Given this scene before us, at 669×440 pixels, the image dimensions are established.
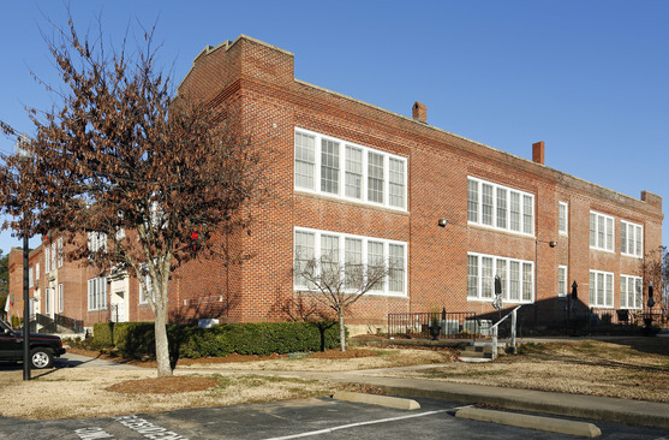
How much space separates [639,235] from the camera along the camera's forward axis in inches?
1793

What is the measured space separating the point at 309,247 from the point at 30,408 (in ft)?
46.2

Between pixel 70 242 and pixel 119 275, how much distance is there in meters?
2.67

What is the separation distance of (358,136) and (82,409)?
1783 cm

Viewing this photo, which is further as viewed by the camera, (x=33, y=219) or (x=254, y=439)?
(x=33, y=219)

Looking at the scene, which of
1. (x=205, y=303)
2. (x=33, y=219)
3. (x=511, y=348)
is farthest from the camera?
(x=205, y=303)

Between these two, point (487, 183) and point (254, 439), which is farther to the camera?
point (487, 183)

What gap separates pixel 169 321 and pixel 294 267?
724 centimetres

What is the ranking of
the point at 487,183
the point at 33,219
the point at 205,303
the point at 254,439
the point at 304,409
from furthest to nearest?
the point at 487,183
the point at 205,303
the point at 33,219
the point at 304,409
the point at 254,439

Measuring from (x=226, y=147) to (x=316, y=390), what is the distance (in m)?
5.67

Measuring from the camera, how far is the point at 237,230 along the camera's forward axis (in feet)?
68.8

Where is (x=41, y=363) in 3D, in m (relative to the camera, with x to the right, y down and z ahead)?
(-8.68, 4.25, 17.37)

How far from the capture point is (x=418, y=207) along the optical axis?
27570 millimetres

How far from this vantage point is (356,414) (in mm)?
9404

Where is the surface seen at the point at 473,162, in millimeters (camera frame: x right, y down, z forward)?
(7315, -2991, 31016)

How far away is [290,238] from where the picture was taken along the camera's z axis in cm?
2243

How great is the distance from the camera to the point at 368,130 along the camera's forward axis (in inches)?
1017

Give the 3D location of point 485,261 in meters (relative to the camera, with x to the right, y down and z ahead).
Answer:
(8.07, 2.21, 31.40)

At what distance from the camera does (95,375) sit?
15.5 m

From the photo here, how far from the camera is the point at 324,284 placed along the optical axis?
1936 centimetres

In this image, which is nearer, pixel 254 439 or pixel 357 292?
pixel 254 439

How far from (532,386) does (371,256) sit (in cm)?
1405

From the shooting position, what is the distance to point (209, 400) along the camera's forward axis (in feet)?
34.8
